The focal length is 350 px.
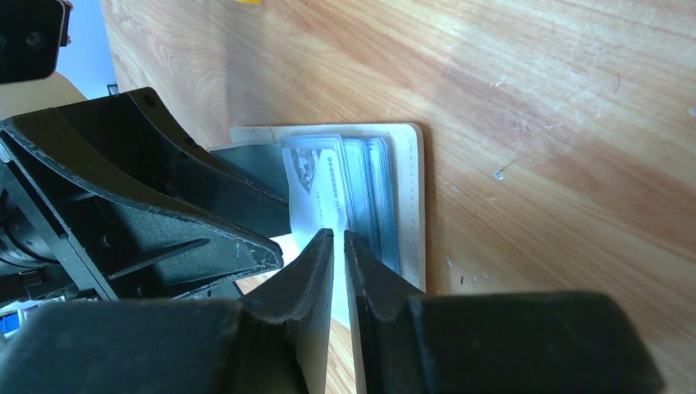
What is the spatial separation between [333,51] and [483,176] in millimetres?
81

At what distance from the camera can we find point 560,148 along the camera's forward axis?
9.1 centimetres

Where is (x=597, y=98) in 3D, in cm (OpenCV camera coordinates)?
(5.9, -2.3, 8.2)

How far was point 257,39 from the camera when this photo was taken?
189mm

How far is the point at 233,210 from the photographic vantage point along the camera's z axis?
196 millimetres

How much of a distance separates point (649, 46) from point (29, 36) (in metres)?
0.228

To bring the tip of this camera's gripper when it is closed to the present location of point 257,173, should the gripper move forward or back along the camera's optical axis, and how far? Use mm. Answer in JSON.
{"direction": "forward", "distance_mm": 51}

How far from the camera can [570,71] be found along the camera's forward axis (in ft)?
0.276

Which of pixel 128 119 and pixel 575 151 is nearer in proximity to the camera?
pixel 575 151

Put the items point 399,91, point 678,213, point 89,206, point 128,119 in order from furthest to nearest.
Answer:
point 128,119
point 89,206
point 399,91
point 678,213

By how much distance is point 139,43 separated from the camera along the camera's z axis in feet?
1.224

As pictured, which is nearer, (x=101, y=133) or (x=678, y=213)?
(x=678, y=213)

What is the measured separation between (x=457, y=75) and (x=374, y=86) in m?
0.036

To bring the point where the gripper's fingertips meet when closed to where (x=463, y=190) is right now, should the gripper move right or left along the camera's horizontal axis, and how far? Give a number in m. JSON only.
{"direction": "right", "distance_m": 0.045}

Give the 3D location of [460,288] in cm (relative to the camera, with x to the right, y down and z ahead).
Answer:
(4.3, 3.5, 13.0)

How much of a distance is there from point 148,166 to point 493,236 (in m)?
0.178

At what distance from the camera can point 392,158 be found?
0.434 ft

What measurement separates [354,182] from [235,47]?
12.8 centimetres

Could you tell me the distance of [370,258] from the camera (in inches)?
4.26

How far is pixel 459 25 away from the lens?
4.02 inches

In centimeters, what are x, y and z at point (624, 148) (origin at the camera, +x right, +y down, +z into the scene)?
(6.5, -1.1, 8.0)

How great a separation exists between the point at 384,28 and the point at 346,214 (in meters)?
0.074

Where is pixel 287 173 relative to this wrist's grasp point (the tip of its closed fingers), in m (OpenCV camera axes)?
(-0.023, -0.029, 0.032)

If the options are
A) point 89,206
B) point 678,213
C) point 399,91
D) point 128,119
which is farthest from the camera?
point 128,119

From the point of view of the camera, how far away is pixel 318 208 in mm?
167

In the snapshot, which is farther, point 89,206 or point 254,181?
point 254,181

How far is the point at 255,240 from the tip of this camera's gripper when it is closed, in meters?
0.036
